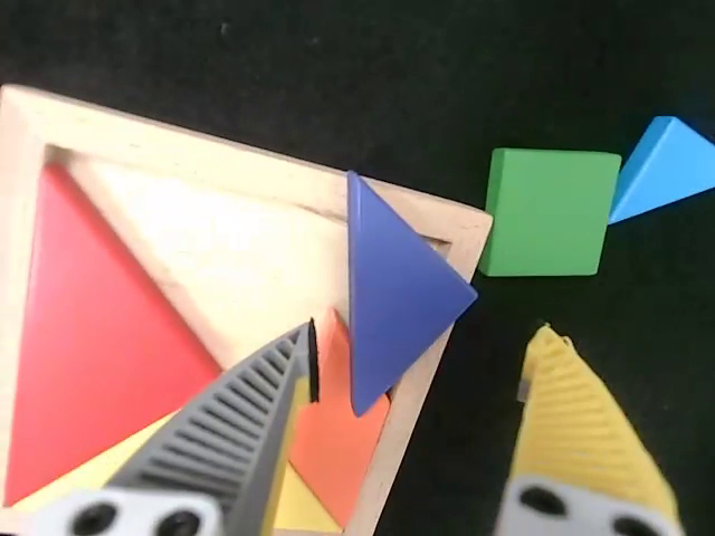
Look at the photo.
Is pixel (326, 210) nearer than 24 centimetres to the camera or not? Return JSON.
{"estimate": true}
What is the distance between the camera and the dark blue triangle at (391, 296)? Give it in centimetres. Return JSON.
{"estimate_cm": 12.3}
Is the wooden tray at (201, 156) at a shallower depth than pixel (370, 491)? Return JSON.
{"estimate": true}
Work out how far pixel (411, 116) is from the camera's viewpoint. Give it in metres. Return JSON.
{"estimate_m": 0.136}
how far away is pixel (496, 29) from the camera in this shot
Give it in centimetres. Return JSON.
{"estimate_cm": 13.4}
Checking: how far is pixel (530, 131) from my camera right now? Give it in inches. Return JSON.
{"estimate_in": 5.7}
